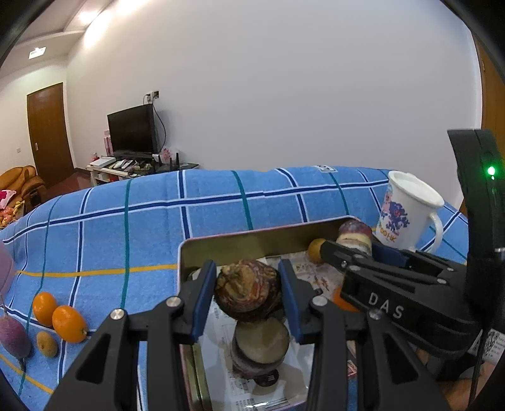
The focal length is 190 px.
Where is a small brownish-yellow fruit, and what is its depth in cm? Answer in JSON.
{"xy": [312, 253], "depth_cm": 20.4}
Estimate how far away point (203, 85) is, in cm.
113.9
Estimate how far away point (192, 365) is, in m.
0.10
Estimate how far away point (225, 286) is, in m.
0.10
